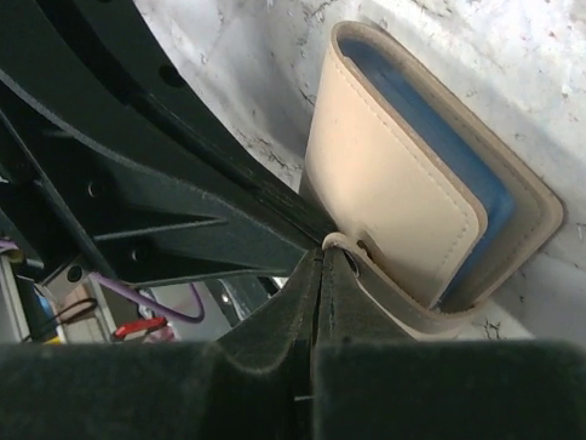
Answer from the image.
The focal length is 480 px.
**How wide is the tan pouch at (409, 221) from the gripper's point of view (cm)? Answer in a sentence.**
Edge to edge, the tan pouch at (409, 221) spans 7.3 cm.

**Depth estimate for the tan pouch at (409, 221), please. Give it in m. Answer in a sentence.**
From the lens, the tan pouch at (409, 221) is about 0.122 m away.

